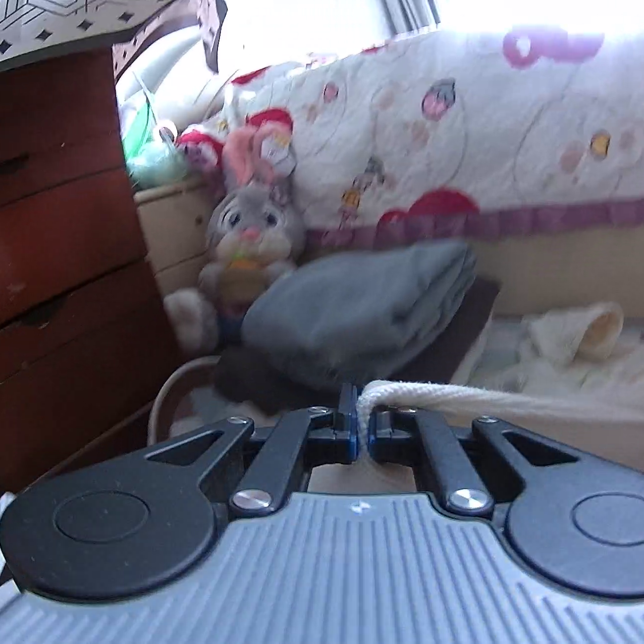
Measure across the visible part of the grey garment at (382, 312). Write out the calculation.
Actual span ≈ 25.2 cm
Endpoints: (243, 339), (463, 297)
Apparent span = √((463 - 243)² + (339 - 297)²) = 224 px
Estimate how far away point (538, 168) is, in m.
0.511
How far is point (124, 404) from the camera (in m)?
0.421
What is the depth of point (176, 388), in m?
0.466
